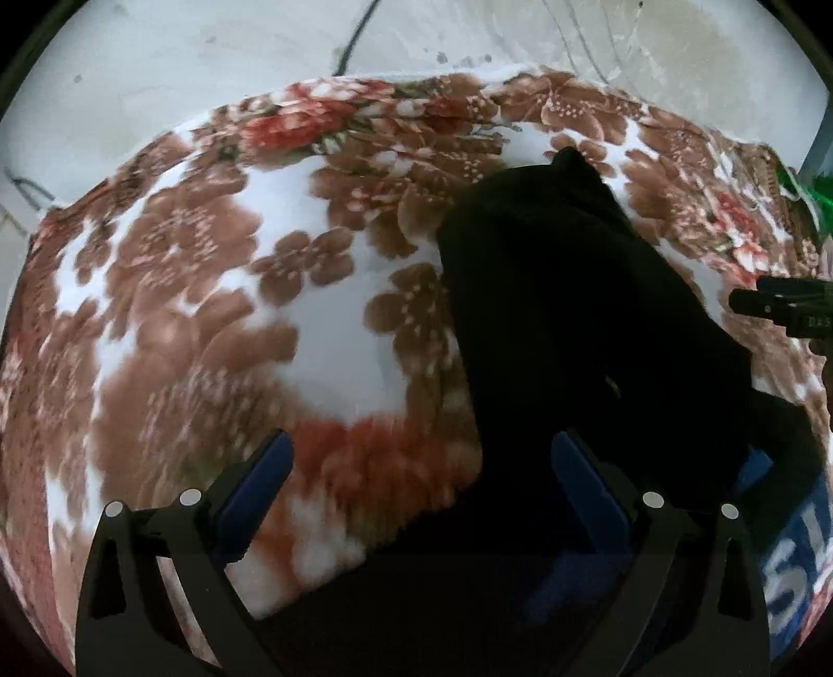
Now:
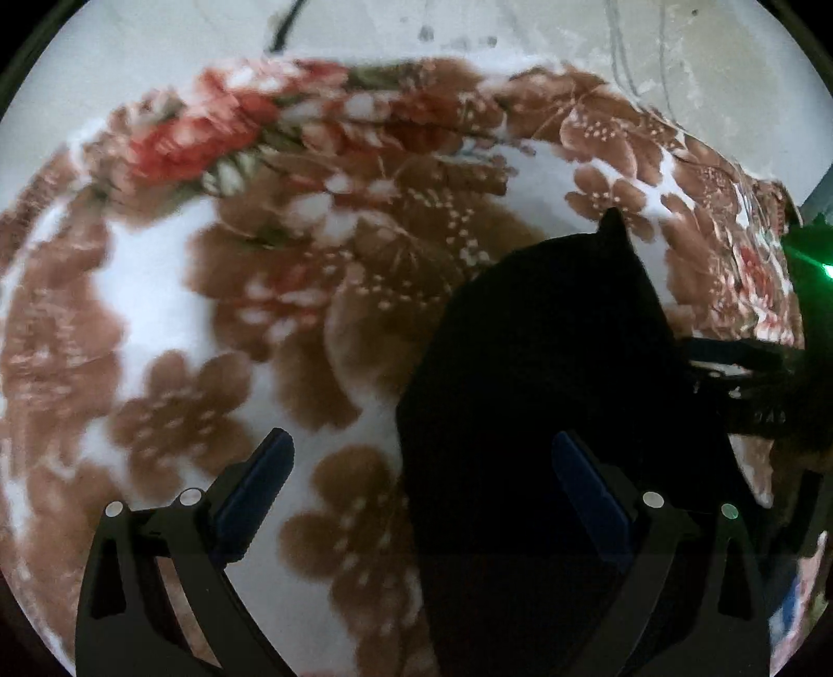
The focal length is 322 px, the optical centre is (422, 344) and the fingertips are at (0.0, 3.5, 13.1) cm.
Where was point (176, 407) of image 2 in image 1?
[299, 256]
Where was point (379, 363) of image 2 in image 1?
[429, 227]
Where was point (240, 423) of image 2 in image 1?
[344, 257]
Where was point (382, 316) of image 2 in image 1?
[430, 205]
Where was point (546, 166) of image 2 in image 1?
[529, 136]
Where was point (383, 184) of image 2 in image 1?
[424, 149]
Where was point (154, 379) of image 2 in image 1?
[283, 245]
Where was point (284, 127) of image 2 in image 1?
[359, 119]
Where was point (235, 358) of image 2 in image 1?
[340, 230]
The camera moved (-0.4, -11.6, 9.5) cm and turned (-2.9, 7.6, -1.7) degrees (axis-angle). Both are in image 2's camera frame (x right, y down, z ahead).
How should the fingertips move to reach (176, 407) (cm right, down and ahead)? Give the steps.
Same point in image 1: (299, 256)
Lens distortion: too large to triangulate
Depth by eye ~ 11.8 cm
Right of the camera ~ -11.7 cm
Down from the camera ~ 3.0 cm
Offset = (right, down, depth) - fingertips = (-11.7, 3.0, 11.8) - (0.0, 3.5, 13.1) = (-11.7, -0.5, -1.3) cm
Between the fingers? no
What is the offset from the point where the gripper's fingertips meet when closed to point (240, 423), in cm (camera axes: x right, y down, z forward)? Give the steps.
Same point in image 1: (344, 257)
Lens distortion: too large to triangulate
Depth by eye ~ 12.4 cm
Right of the camera ~ -8.1 cm
Down from the camera ~ 3.5 cm
Offset = (right, down, depth) - fingertips = (-8.1, 3.5, 12.4) - (0.0, 3.5, 13.1) = (-8.1, 0.0, -0.7) cm
Between the fingers? no
